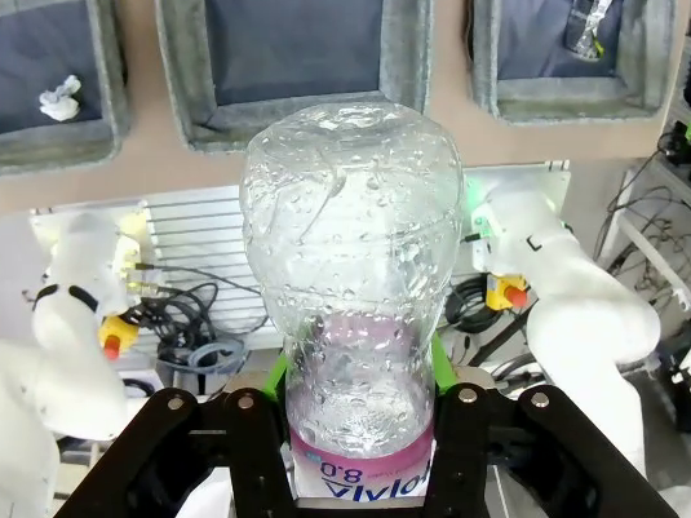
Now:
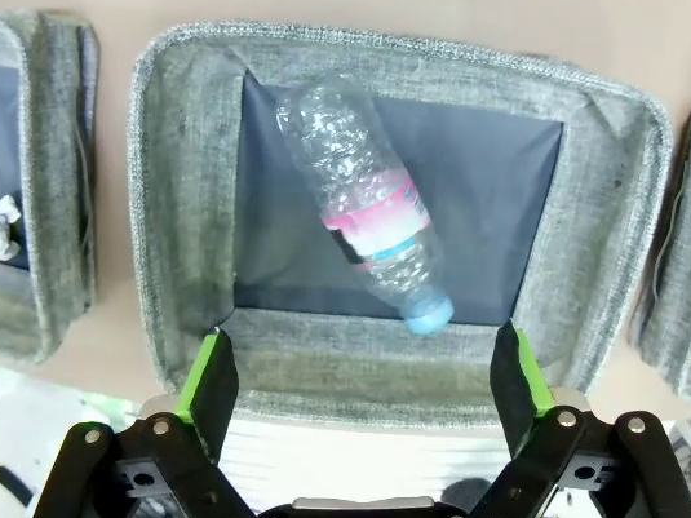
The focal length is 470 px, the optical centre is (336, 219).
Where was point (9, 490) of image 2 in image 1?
[81, 299]
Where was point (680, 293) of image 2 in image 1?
[482, 57]
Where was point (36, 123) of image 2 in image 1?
[101, 23]
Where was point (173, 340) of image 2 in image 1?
[190, 128]
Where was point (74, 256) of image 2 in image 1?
[123, 94]
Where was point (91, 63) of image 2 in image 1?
out of view
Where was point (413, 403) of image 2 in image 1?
hidden
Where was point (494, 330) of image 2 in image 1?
[370, 93]
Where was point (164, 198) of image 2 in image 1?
[173, 47]
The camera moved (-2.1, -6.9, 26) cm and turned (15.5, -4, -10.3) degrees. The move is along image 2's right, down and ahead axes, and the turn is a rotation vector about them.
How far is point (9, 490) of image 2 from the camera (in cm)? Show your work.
Same point in image 1: (81, 299)
Lens distortion: too large to triangulate
Depth by eye ≈ 36.0 cm
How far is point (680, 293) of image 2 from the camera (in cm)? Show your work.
Same point in image 1: (482, 57)
Lens distortion: too large to triangulate
Depth by eye ≈ 27.5 cm
